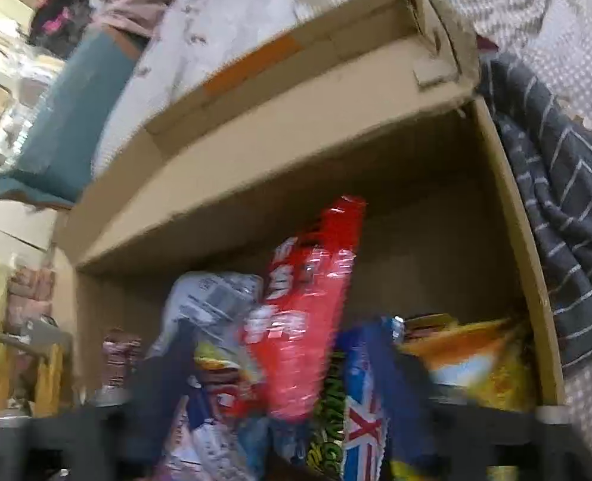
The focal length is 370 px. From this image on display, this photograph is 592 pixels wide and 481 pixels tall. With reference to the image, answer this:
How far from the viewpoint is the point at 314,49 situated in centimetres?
28.2

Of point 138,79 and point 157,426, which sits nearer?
point 157,426

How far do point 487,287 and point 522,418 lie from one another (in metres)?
0.141

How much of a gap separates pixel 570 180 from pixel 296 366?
6.71 inches

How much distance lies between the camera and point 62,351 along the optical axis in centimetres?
132.8

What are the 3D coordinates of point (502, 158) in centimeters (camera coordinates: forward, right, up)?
(11.4, 7.4, 2.8)

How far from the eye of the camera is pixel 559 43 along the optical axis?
0.688 feet

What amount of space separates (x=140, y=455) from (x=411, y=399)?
0.062 meters

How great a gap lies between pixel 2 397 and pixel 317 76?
6.044 feet

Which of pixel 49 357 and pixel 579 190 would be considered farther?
pixel 49 357

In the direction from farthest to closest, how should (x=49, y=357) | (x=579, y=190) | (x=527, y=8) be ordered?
(x=49, y=357)
(x=527, y=8)
(x=579, y=190)

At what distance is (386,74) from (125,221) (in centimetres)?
20.3

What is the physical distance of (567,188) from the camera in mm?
159

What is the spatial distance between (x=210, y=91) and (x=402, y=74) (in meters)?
0.209

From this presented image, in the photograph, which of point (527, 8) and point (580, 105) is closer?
point (580, 105)

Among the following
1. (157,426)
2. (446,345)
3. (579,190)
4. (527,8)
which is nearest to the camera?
(157,426)

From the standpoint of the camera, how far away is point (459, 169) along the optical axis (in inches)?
7.24

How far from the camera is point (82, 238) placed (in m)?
0.261

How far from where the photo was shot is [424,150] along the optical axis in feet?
0.512

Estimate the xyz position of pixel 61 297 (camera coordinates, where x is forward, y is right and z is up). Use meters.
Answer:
(1.832, -1.375, -0.346)

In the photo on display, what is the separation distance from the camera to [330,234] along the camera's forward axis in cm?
17.5

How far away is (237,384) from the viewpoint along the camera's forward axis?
20.6cm

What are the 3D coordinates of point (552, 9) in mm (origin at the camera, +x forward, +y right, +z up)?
(231, 246, 215)
